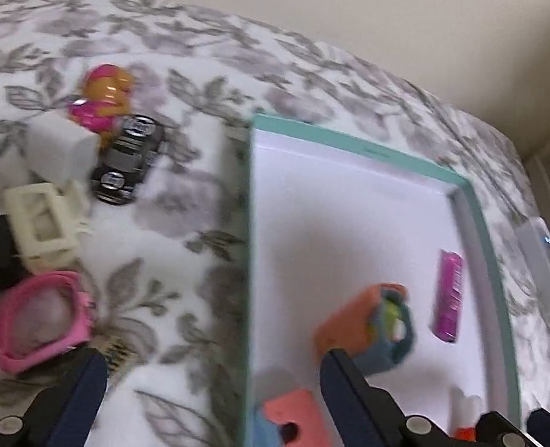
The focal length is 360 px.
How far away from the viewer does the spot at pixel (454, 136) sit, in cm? 42.8
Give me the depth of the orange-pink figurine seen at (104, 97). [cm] 23.2
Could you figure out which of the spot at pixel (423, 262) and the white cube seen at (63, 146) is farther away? spot at pixel (423, 262)
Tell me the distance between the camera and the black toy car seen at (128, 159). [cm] 21.5
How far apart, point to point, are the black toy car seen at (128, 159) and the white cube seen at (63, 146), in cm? 4.3
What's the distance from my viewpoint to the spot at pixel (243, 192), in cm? 25.8
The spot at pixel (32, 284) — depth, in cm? 16.1
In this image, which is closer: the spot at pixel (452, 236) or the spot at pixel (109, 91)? spot at pixel (109, 91)
